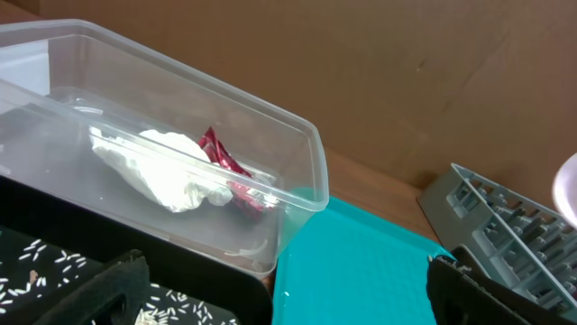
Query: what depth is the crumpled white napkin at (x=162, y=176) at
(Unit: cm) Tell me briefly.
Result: The depth of the crumpled white napkin at (x=162, y=176) is 28.4 cm.
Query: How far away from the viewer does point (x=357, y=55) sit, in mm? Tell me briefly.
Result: The estimated depth of point (x=357, y=55) from the camera is 539 mm.
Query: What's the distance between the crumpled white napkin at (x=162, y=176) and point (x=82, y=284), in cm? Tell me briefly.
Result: The crumpled white napkin at (x=162, y=176) and point (x=82, y=284) sit about 23.0 cm from each other.
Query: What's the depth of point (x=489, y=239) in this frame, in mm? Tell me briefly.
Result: The distance between the lens and point (x=489, y=239) is 452 mm.
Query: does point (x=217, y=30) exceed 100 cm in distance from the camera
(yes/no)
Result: no
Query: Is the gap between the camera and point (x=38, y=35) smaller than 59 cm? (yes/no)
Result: yes
